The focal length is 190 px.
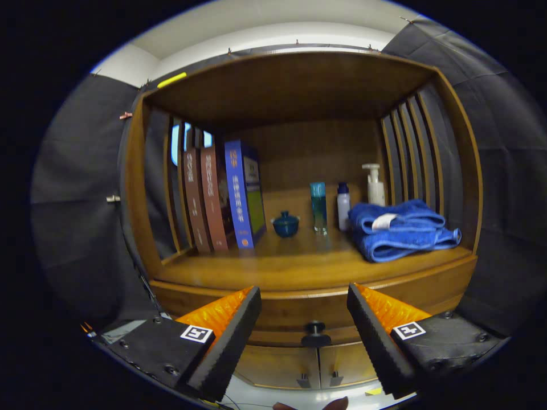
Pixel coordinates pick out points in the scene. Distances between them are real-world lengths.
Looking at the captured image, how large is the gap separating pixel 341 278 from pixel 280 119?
488 mm

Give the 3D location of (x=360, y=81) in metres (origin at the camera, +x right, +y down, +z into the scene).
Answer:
(0.152, -0.278, 0.254)

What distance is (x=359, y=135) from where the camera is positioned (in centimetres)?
48.8

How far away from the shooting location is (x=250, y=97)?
0.33 m

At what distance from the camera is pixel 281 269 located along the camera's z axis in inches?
10.69

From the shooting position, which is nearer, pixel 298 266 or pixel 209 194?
pixel 298 266

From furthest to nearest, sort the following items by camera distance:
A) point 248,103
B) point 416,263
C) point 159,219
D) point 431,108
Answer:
point 159,219 > point 431,108 > point 248,103 > point 416,263

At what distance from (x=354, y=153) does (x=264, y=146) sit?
26.7 cm

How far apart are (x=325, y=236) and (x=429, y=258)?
249 millimetres

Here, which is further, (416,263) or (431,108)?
(431,108)

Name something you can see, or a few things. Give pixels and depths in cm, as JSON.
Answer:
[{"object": "closed drawer", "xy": [303, 310], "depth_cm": 19.6}]

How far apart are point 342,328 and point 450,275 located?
0.18 meters

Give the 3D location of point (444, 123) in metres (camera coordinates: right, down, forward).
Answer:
(0.784, -0.475, 0.519)

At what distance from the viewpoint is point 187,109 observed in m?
0.33

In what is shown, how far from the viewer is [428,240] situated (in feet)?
0.67

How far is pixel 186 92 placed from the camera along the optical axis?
256mm

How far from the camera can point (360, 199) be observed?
19.56 inches

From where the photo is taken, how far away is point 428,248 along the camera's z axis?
8.22 inches
